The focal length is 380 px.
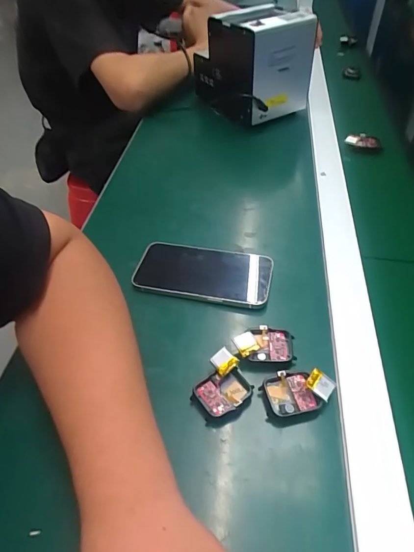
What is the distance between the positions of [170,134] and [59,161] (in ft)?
1.97

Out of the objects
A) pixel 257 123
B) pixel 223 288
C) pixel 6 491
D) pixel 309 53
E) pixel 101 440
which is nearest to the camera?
pixel 101 440

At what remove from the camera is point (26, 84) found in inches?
38.18

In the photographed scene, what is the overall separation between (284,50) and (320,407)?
0.51 meters

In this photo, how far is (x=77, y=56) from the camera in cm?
74.4

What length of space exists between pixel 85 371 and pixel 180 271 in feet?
0.55

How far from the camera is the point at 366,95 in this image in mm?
838

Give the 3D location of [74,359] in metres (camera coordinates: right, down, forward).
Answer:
(-0.098, 0.061, 0.283)

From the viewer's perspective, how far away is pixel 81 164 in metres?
1.09

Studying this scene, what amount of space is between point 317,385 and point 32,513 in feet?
0.75

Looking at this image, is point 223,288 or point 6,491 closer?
point 6,491

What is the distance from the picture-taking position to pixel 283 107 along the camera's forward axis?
64.8 centimetres

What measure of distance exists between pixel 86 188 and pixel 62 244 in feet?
2.97

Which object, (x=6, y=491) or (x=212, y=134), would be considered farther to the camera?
(x=212, y=134)

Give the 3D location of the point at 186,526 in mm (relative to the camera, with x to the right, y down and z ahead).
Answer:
(-11, 141, 216)

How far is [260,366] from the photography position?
33.7cm

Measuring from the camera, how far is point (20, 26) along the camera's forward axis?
0.89 metres

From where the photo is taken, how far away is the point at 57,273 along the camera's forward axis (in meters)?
0.31

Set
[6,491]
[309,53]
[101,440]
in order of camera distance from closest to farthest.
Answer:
[101,440], [6,491], [309,53]

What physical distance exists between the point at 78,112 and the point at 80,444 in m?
0.81

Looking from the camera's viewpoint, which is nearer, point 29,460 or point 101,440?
point 101,440

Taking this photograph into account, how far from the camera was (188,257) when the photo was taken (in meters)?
0.43

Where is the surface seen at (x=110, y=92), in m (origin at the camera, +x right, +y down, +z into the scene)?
(-0.184, -0.352, 0.737)
